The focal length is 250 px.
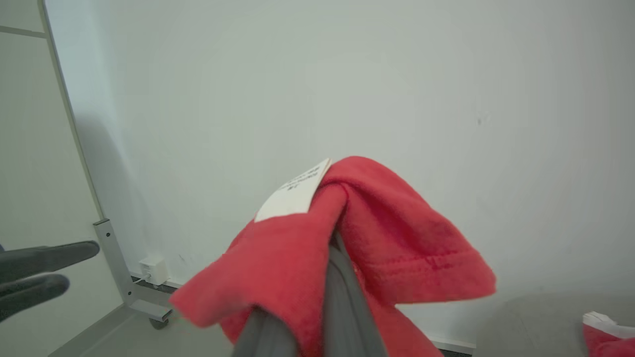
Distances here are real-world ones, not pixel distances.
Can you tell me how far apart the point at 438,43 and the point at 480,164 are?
23.4 cm

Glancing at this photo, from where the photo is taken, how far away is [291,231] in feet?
0.24

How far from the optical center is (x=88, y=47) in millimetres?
695

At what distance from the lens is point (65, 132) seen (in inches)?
24.14

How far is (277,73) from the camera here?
1.735ft

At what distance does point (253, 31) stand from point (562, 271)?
31.79 inches

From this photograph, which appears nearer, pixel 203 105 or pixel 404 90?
pixel 404 90

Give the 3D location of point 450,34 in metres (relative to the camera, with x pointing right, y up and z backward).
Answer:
(0.234, 0.250, -0.407)

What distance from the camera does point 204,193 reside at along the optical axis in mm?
702

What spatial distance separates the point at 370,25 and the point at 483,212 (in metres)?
0.42

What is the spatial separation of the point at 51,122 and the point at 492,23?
997 millimetres

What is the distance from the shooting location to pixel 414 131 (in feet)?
1.55

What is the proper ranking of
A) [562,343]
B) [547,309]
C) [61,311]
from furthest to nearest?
[61,311] → [547,309] → [562,343]

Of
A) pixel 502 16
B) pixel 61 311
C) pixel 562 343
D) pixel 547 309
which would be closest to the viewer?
pixel 562 343

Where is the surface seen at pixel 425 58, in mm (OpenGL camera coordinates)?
(199, 219, -430)

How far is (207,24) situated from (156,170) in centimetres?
45.8

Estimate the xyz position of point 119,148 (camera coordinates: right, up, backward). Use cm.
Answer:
(-64.4, 9.9, -77.6)

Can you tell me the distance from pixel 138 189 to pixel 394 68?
85.6 centimetres

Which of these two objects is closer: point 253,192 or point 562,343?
point 562,343

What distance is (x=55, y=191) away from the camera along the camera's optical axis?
23.28 inches

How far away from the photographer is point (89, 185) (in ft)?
2.18

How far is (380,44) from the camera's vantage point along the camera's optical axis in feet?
1.47
